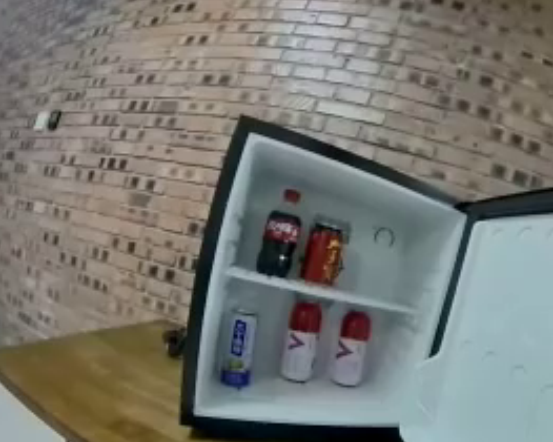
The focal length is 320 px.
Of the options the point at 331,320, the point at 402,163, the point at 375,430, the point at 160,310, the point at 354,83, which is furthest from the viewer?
the point at 160,310

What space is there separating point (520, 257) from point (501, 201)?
0.11 m

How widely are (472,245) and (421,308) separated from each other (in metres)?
0.17

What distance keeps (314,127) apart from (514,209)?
0.84 m

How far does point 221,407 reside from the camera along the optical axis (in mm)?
486

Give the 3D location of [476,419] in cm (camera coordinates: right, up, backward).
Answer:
(23.3, -24.7, -28.8)

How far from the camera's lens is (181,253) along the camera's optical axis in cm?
124.8

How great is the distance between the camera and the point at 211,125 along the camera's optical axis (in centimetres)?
129.0

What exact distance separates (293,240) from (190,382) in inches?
11.60

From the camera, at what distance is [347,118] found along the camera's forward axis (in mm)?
1083

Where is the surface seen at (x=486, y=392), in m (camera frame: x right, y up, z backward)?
(0.244, -0.206, -0.289)

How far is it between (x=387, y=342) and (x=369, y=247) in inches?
8.64

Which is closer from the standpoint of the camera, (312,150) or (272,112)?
(312,150)

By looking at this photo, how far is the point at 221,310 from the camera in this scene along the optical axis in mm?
572

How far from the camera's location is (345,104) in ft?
3.60

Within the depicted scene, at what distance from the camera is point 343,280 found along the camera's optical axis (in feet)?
2.29

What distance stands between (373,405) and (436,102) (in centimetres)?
94.6

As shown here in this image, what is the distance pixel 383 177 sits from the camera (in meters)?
0.51

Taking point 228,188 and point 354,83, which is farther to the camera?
point 354,83

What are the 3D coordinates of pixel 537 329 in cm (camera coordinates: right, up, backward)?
(27.2, -10.6, -24.7)

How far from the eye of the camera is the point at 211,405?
1.595ft

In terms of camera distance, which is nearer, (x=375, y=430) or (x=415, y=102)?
(x=375, y=430)

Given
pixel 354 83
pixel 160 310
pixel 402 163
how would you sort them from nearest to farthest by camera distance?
pixel 402 163
pixel 354 83
pixel 160 310
